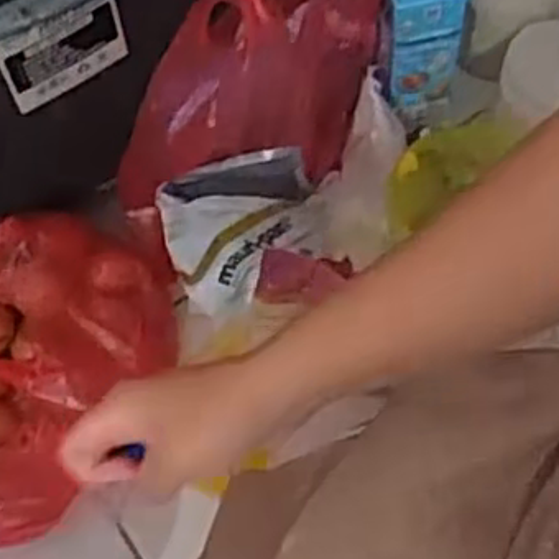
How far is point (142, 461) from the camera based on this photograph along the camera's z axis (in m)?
0.510

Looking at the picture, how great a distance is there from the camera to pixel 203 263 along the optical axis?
2.726 ft

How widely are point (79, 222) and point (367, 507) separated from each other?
38.3cm

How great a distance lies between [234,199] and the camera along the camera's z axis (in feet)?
2.535

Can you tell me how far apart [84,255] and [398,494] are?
35.6 cm

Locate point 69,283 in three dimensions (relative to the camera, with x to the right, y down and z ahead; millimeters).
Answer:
(-163, 3, 795)

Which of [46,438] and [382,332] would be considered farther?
[46,438]

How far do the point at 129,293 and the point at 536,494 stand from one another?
1.315 ft

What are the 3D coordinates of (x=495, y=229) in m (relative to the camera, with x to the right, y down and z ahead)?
(0.100, -0.023, 0.474)

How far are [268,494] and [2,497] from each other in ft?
0.814

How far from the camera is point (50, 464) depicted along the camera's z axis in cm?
76.3

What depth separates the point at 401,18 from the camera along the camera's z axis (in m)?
0.782

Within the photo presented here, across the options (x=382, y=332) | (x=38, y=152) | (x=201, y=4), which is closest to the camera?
(x=382, y=332)

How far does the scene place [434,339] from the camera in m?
0.490

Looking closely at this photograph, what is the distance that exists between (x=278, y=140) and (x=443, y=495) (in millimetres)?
450

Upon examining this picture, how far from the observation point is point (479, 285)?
1.581 feet

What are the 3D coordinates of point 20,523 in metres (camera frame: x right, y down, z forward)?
(-0.190, 0.179, 0.757)

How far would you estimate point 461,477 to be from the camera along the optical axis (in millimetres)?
545

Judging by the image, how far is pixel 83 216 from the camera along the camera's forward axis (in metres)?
0.850

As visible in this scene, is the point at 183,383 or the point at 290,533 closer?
the point at 183,383

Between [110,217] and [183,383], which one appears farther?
[110,217]

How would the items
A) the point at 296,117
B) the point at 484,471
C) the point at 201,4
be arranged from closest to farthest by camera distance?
the point at 484,471, the point at 201,4, the point at 296,117

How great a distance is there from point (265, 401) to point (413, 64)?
428 millimetres
